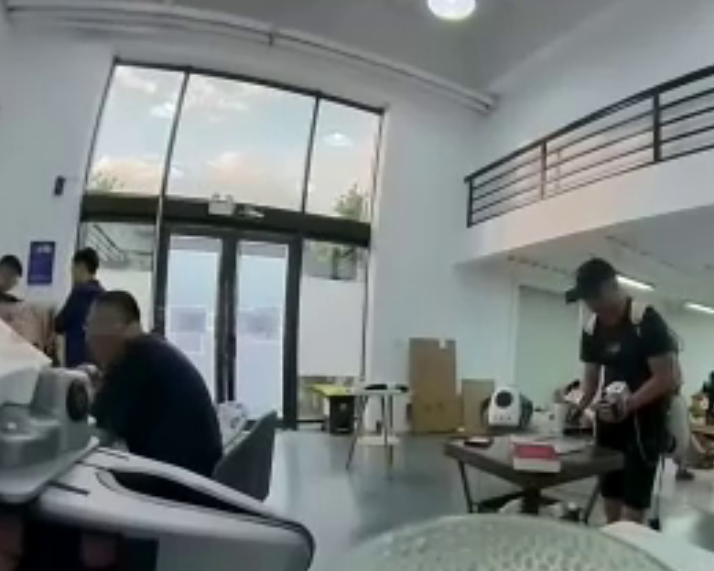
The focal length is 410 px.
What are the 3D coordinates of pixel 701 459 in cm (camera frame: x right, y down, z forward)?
(393.0, 182.5, 339.7)

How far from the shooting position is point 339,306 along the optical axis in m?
5.81

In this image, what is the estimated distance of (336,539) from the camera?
2319 mm

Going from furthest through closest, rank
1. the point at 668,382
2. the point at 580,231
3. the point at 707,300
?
the point at 707,300
the point at 580,231
the point at 668,382

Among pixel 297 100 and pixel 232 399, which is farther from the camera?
pixel 297 100

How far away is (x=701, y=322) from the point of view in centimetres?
526.6

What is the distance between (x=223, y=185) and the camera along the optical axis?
5573 mm

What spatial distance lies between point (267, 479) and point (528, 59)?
5697mm

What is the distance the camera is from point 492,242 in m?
5.25

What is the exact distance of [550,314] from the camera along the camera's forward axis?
20.505 feet

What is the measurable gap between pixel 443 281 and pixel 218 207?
3.07 meters

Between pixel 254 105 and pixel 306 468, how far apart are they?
15.040ft

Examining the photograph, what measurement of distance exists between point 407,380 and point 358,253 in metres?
1.86

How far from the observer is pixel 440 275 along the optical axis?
5.92 m

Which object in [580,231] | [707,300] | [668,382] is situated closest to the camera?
[668,382]

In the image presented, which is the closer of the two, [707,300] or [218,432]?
[218,432]

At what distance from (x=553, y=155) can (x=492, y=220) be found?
114.8cm

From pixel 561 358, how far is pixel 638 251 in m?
2.59

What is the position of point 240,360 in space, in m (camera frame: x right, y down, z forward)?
(-1.483, 0.890, 5.370)

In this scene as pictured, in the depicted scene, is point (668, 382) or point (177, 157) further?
point (177, 157)

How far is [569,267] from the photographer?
5.65 meters

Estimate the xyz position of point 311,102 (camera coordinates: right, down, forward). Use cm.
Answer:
(-68.1, -249.2, 601.9)

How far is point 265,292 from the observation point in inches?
219.52
